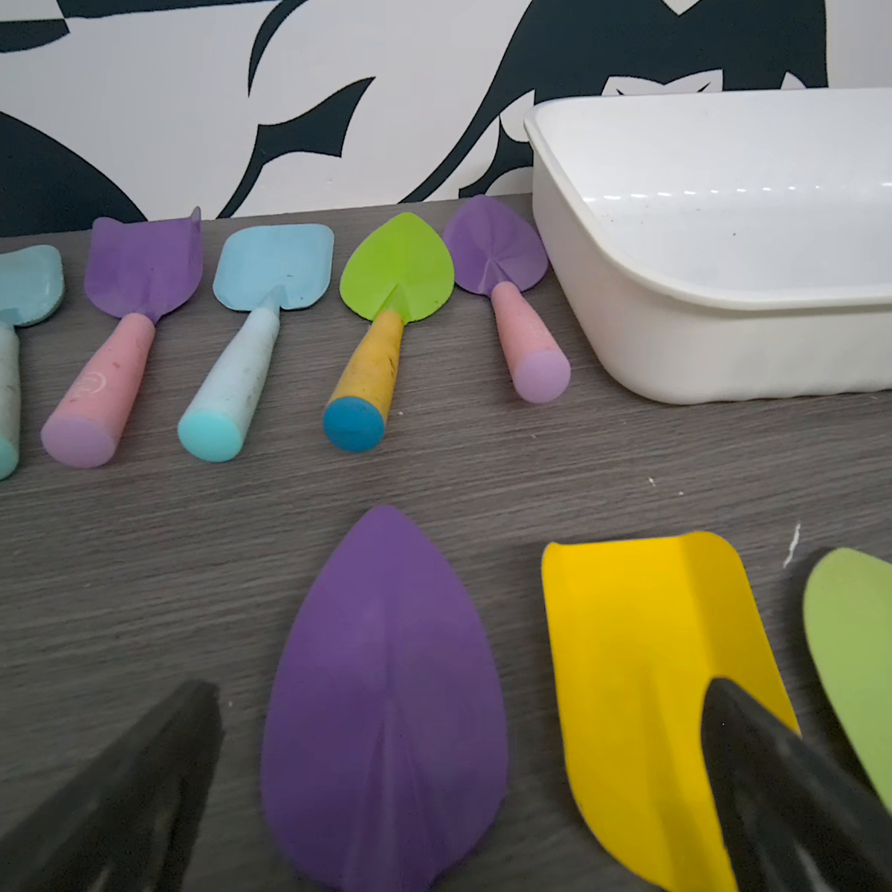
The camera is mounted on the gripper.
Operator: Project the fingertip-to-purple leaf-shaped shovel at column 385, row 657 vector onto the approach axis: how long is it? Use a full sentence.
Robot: The purple leaf-shaped shovel at column 385, row 657 is 4.8 centimetres ahead.
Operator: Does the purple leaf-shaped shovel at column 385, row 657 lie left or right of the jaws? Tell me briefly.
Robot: Left, no doubt.
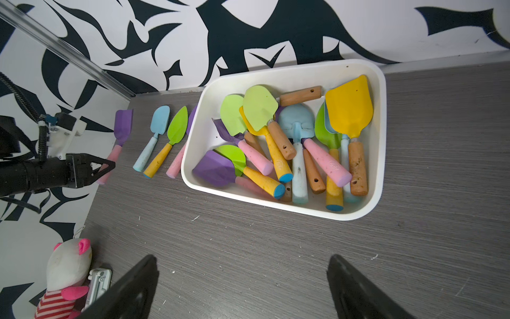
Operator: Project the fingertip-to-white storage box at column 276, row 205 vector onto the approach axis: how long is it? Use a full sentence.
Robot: The white storage box at column 276, row 205 is 15.8 centimetres ahead.
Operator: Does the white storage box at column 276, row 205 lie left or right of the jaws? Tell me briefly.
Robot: Right, no doubt.
